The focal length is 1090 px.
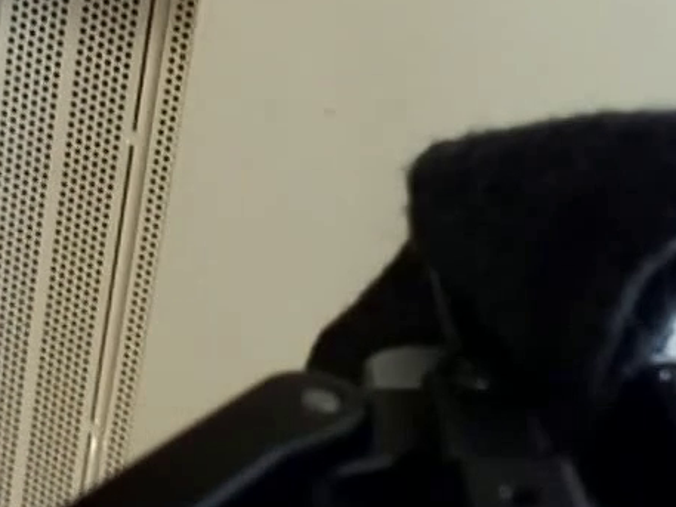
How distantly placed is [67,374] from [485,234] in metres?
0.43

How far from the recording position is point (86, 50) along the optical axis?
490mm

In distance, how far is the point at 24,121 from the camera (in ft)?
1.65

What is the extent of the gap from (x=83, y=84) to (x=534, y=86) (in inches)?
9.60

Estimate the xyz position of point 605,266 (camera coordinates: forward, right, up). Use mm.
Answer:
(135, 33, -2)

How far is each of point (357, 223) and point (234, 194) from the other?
0.04m

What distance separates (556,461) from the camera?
4.12 inches

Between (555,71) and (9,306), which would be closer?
(555,71)

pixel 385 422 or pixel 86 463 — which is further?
pixel 86 463

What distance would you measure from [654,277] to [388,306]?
0.05 meters

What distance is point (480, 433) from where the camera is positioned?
11.4 cm

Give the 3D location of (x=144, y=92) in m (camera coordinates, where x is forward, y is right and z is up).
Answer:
(0.497, -0.089, 0.074)

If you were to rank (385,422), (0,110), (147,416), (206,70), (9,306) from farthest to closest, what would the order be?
(9,306) → (0,110) → (147,416) → (206,70) → (385,422)

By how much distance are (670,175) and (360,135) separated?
204 millimetres

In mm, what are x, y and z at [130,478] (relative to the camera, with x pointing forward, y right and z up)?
(106, -20, -22)

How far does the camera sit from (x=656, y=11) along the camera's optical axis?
1.057 feet

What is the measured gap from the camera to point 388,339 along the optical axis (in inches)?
6.53

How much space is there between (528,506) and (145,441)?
0.29 metres

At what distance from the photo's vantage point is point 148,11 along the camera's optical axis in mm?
484

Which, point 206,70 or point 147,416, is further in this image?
point 147,416

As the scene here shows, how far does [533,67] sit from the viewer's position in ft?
1.07

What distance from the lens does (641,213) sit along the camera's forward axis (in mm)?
135

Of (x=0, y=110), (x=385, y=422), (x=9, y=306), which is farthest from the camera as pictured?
(x=9, y=306)
